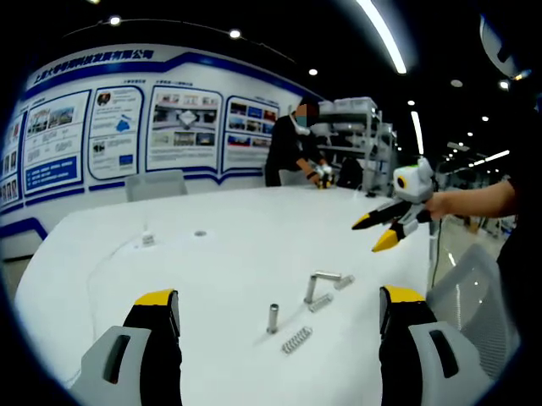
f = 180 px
What distance separates the person located at x=294, y=145 from the camera? Use cm. Leave out the unit. Answer: 141.7
Quick one: depth of the point at x=178, y=285? Use cm. Leave out the unit. Answer: 28.9
I want to know how far the point at x=345, y=145 is from the camera. Use cm. Leave out the unit. Answer: 226.3
What's the range from the camera to the point at x=285, y=80? Use cm. Leave out the unit. Answer: 256.7
